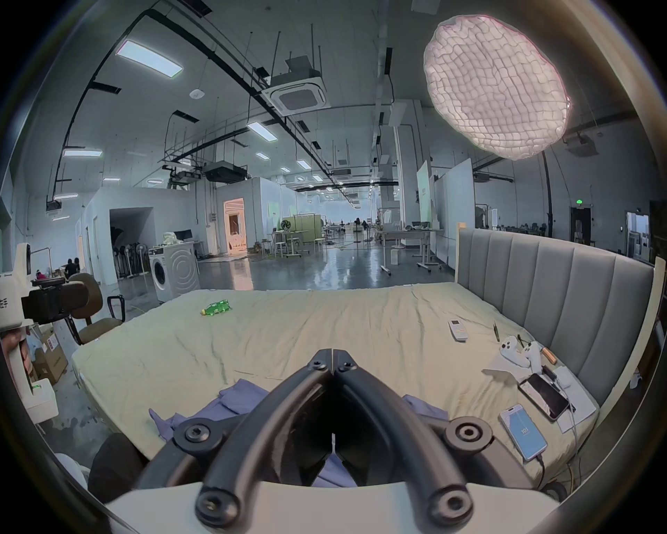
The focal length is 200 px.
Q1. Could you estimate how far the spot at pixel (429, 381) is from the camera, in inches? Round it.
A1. The camera is 17 inches from the spot at pixel (429, 381).

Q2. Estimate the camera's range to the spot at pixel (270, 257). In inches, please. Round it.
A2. 236 inches.

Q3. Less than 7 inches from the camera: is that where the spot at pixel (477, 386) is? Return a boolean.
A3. False

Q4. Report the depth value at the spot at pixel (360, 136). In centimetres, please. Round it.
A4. Roughly 687 centimetres from the viewpoint.

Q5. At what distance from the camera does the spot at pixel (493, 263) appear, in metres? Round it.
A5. 0.72 metres from the camera.

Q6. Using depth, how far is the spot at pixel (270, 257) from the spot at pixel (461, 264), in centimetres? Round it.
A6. The distance is about 569 centimetres.

